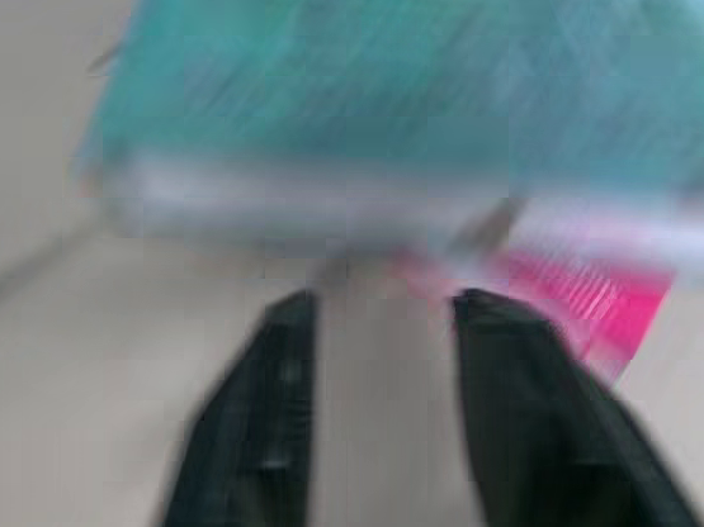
**Measure the surface at (435, 95) to the surface at (532, 297), straight line.**
About 2.1 inches.

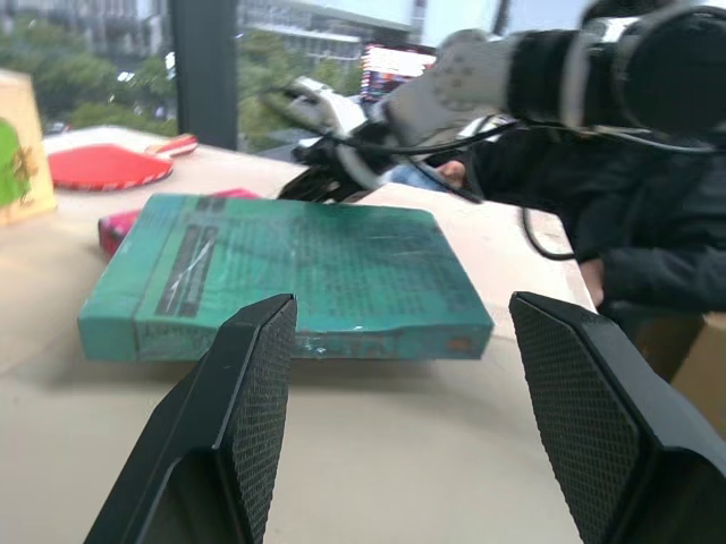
**Measure the surface at (41, 274) to the surface at (449, 354), straight line.**
About 12.5 inches.

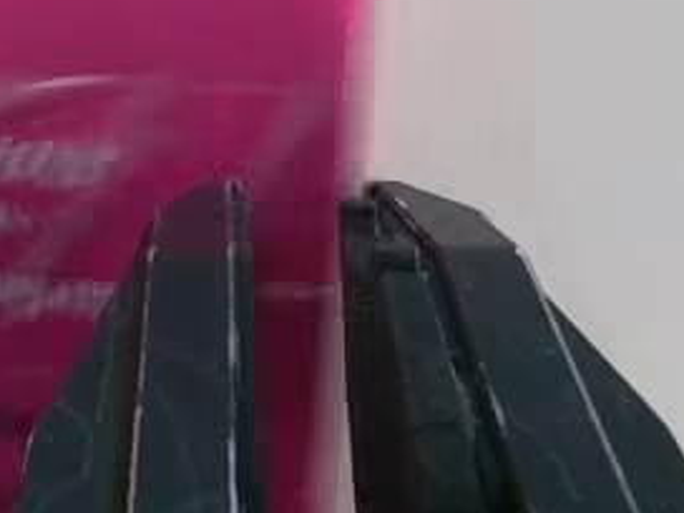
**Measure the surface at (79, 91) to the surface at (380, 509), straight line.**
About 2.2 inches.

